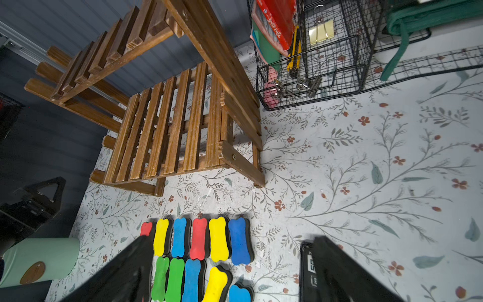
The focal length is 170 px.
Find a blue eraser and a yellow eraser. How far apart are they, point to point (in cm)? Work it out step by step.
Blue eraser: at (239, 225), depth ≈ 31.9 cm
Yellow eraser: at (220, 252), depth ≈ 31.8 cm
Difference across the image ≈ 5.8 cm
Depth difference = 31.9 - 31.8 = 0.1 cm
Straight-line distance = sqrt(difference across the image^2 + depth difference^2) = sqrt(5.8^2 + 0.1^2) = 5.8 cm
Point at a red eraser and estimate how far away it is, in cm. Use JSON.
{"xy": [200, 223], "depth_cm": 36.0}
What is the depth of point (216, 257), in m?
0.317
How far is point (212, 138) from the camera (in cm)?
25.3
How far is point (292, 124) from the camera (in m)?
0.370
